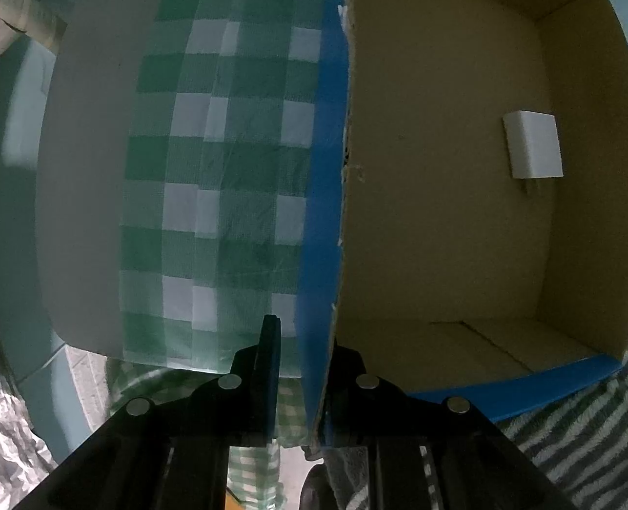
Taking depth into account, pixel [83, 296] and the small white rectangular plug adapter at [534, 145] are 0.352 meters apart.
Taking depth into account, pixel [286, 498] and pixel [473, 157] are 1.128 meters apart.
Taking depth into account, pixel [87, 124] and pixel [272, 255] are 0.164 meters apart.
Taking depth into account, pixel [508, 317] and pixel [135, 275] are 0.298 meters apart.
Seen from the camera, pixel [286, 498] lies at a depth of 0.795 meters.
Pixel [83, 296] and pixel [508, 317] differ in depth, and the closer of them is pixel [83, 296].
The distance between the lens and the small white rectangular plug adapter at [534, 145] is 0.166 meters.
